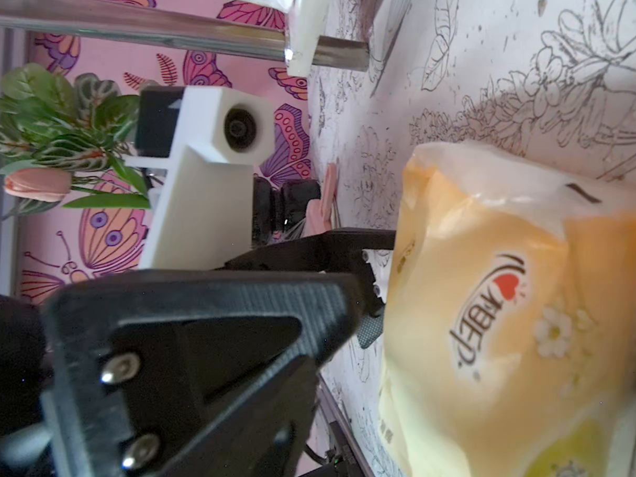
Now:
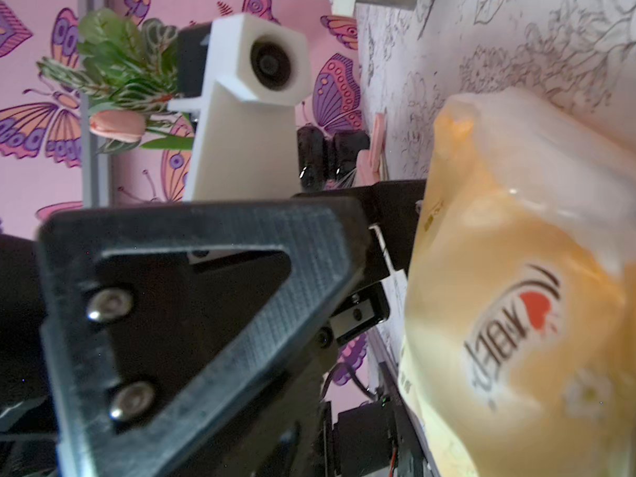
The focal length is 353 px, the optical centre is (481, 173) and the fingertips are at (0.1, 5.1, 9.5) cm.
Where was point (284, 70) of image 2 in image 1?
[251, 134]
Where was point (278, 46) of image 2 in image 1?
[247, 113]
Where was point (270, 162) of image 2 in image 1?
[229, 220]
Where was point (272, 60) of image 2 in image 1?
[241, 124]
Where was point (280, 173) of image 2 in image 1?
[235, 229]
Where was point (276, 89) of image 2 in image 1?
[243, 151]
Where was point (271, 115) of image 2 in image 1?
[234, 175]
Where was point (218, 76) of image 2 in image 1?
[189, 141]
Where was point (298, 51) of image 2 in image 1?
[265, 117]
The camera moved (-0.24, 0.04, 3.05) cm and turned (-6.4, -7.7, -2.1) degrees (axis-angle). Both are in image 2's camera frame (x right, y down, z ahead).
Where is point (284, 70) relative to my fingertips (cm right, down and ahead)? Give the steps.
Same point in image 1: (251, 134)
Lens distortion: small
With the camera's turn undone = (251, 134) rotated by (6.4, 7.7, 2.1) degrees = (312, 91)
Parallax in x = 312 - 284 = 28 px
Pixels from centre = 312 - 481 = -169 px
Depth = (focal length * move right - pixels from centre * move ahead) / parallax = (353 * (-0.24) - (-169) * 3.05) / 28 = (-84.72 - (-515.45)) / 28 = 430.73 / 28 = 15.4 cm
Right of the camera ~ -8.6 cm
Down from the camera ~ -4.2 cm
From the fingertips = (right, down, depth) - fingertips = (-8.6, -4.2, 15.4) - (0.1, 5.1, 9.5) = (-8.7, -9.3, 5.9) cm
Between the fingers? no
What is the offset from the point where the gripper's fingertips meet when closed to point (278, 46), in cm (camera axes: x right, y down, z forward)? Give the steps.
Same point in image 1: (247, 113)
Lens distortion: small
With the camera's turn undone = (247, 113) rotated by (6.4, 7.7, 2.1) degrees = (308, 70)
Parallax in x = 308 - 278 = 30 px
Pixels from centre = 308 - 481 = -173 px
Depth = (focal length * move right - pixels from centre * move ahead) / parallax = (353 * (-0.24) - (-173) * 3.05) / 30 = (-84.72 - (-527.65)) / 30 = 442.93 / 30 = 14.8 cm
Right of the camera ~ -8.5 cm
Down from the camera ~ -5.0 cm
From the fingertips = (right, down, depth) - fingertips = (-8.5, -5.0, 14.8) - (0.1, 5.1, 9.5) = (-8.6, -10.1, 5.3) cm
Between the fingers? no
